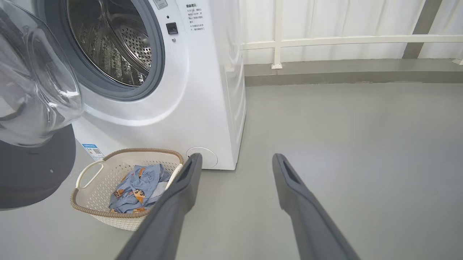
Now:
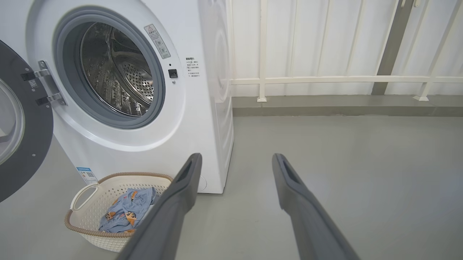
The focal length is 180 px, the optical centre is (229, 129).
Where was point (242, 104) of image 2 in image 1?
[255, 73]
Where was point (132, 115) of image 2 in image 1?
[132, 85]
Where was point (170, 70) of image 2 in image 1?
[168, 25]
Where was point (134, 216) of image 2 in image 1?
[142, 194]
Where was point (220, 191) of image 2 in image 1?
[232, 167]
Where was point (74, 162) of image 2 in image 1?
[79, 139]
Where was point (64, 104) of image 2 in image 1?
[61, 75]
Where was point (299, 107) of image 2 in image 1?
[319, 74]
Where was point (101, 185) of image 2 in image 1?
[106, 162]
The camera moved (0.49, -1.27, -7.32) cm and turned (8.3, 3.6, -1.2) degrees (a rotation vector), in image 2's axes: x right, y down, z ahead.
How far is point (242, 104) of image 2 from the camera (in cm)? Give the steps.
Same point in image 1: (255, 73)
Lens distortion: small
With the camera's turn undone = (255, 73) rotated by (-8.3, -3.6, 1.2) degrees = (244, 101)
Disparity in y = 101 - 104 = -3 px, too small to triangulate
Depth ≈ 130.1 cm
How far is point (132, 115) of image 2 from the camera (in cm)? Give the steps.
Same point in image 1: (132, 85)
Lens distortion: small
With the camera's turn undone = (132, 85) rotated by (-8.3, -3.6, 1.2) degrees = (120, 109)
Disparity in x = 120 - 132 = -12 px
Pixels from centre = 120 - 229 = -109 px
Depth = (focal length · move right - pixels from centre · move ahead) / disparity = (180 · 0.49 - (-109) · (-7.32)) / (-12) = (88.2 - 797.88) / (-12) = -709.68 / (-12) = 59.1 cm
